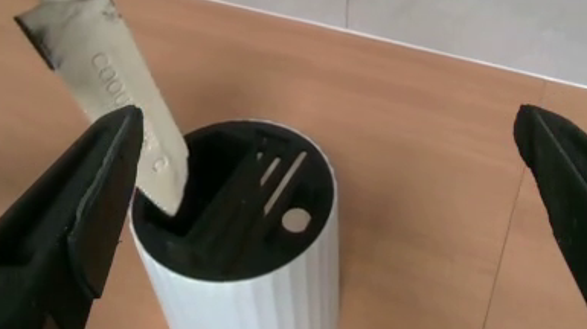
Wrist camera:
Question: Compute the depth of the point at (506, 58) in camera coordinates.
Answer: 718 mm.

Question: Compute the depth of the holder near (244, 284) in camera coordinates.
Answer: 335 mm.

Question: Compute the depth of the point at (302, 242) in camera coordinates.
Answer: 347 mm.

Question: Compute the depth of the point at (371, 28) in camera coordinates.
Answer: 793 mm.

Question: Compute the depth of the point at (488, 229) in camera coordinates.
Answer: 584 mm.

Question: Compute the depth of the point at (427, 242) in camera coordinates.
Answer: 575 mm.

